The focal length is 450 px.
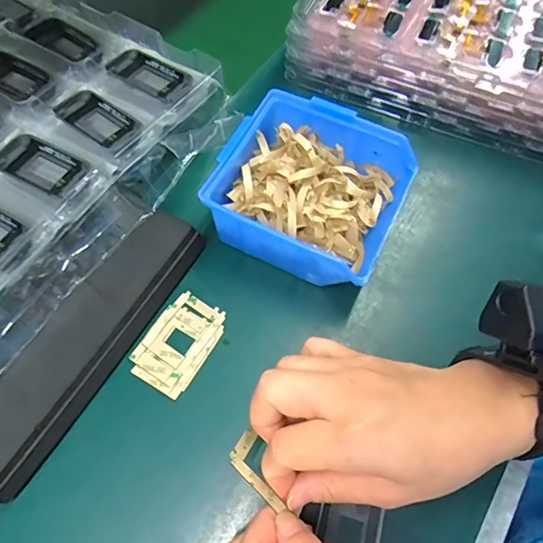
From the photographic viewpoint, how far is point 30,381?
0.957 ft

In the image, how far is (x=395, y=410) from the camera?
8.37 inches

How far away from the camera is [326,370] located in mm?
233

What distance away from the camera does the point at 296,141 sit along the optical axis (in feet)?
1.13

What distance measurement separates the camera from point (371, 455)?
20.3 cm

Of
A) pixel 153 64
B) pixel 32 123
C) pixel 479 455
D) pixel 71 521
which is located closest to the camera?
pixel 479 455

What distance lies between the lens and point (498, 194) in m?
0.41

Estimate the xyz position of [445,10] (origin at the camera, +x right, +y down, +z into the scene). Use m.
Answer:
(0.160, -0.240, 0.410)

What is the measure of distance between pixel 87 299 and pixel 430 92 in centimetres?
33.8

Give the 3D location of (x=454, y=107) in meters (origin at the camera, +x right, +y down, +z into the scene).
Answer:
(0.165, -0.148, 0.402)

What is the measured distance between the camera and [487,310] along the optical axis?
0.23m

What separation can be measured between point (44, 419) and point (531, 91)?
44.7cm

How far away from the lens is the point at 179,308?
1.130 ft

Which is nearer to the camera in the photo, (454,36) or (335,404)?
(335,404)

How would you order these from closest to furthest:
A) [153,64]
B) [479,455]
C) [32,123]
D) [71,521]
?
1. [479,455]
2. [71,521]
3. [32,123]
4. [153,64]

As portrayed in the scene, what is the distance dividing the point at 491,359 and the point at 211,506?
7.69 inches

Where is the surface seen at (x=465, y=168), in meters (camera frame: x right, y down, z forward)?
(0.194, -0.102, 0.444)

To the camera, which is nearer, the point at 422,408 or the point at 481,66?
the point at 422,408

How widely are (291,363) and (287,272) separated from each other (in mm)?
128

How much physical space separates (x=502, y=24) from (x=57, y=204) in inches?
16.21

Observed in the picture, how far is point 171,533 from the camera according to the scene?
282 mm

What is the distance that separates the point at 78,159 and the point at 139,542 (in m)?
0.27

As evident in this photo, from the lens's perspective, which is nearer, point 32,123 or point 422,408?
point 422,408
